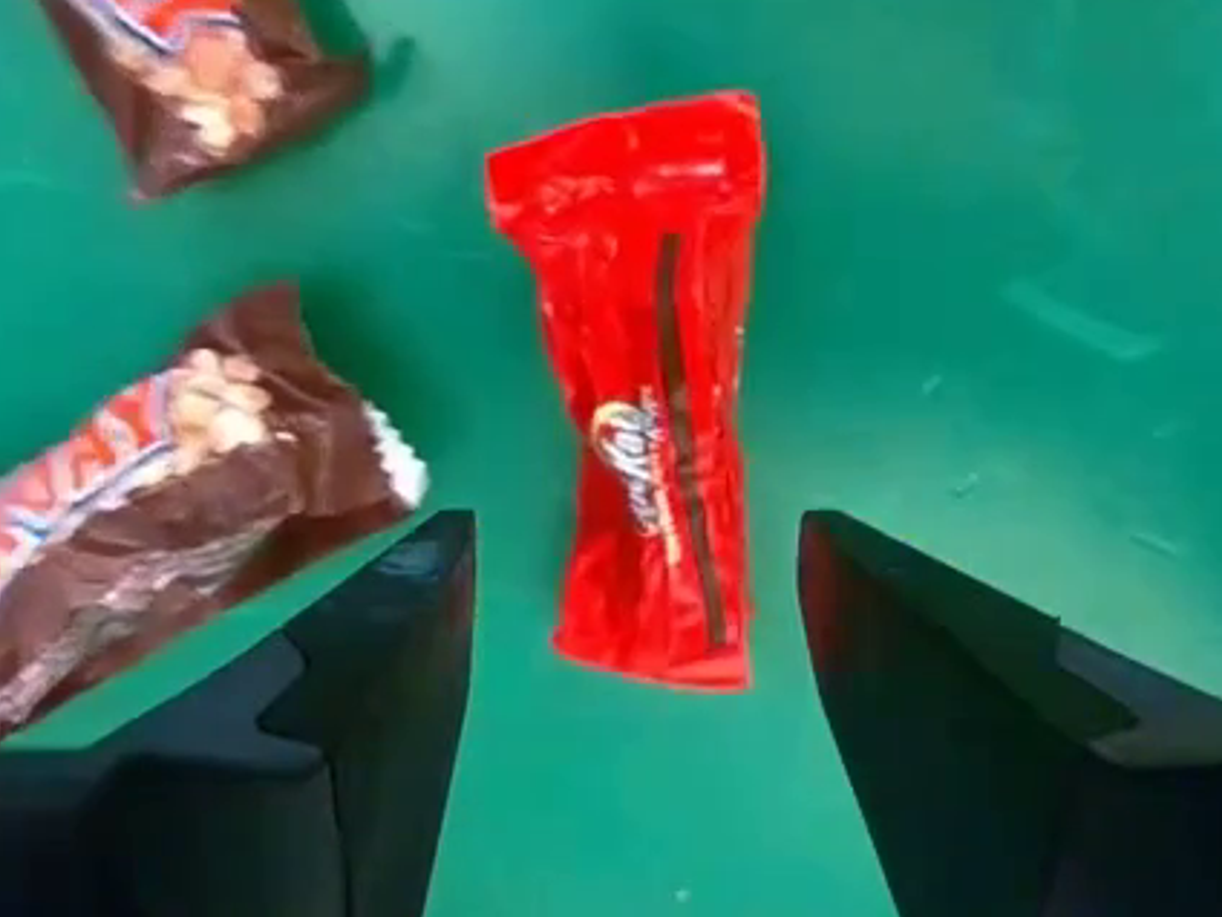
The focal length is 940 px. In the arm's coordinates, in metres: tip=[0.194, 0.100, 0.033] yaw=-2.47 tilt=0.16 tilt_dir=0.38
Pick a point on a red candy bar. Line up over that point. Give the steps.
Red candy bar: pixel (652, 422)
Going straight down, the gripper lands at: (671, 498)
Offset right in the picture ≈ -0.003 m
Offset up in the picture ≈ 0.011 m
Picture right, in the arm's axes = (cos(yaw), sin(yaw)) = (cos(-2.47), sin(-2.47)) = (-0.783, -0.622)
Picture up, in the arm's axes = (-sin(yaw), cos(yaw)) = (0.622, -0.783)
Move = offset right · picture right + offset up · picture up = -0.003 · (-0.783, -0.622) + 0.011 · (0.622, -0.783) = (0.009, -0.007) m
New position = tip + move = (0.194, 0.100) + (0.009, -0.007) = (0.203, 0.093) m
Distance to move = √(0.009² + (-0.007)²) = 0.011 m
Lined up before the move (within 0.02 m)? 0.011 < 0.02, so yes
